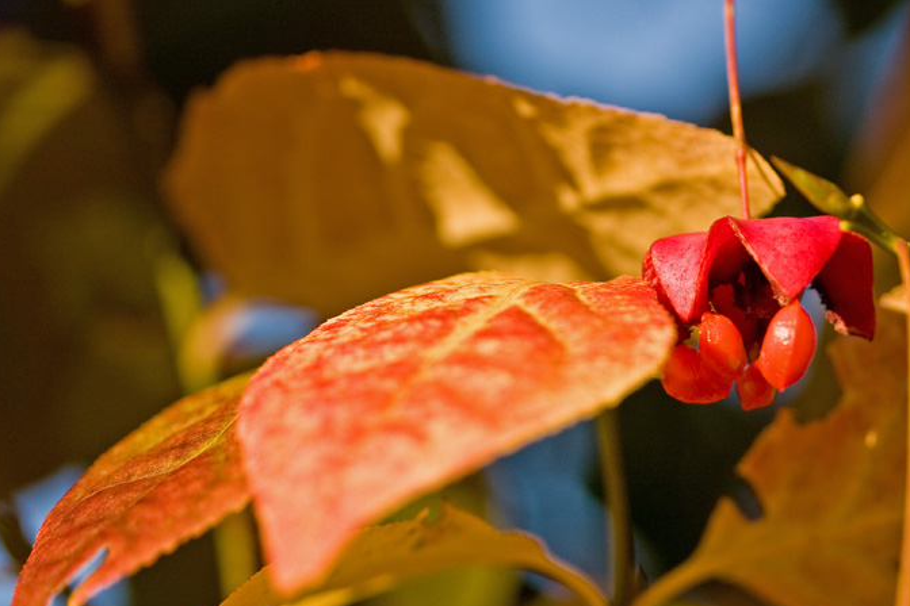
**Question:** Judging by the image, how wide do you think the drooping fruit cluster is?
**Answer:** 2 cm

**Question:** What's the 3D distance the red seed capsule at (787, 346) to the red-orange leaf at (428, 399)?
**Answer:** 3 cm

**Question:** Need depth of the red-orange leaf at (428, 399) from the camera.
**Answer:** 9 cm

